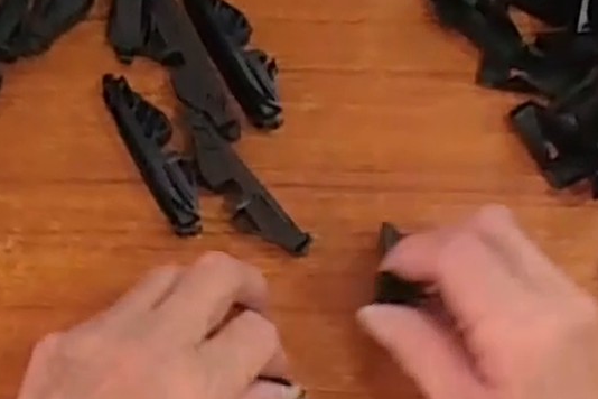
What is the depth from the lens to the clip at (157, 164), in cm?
39.1
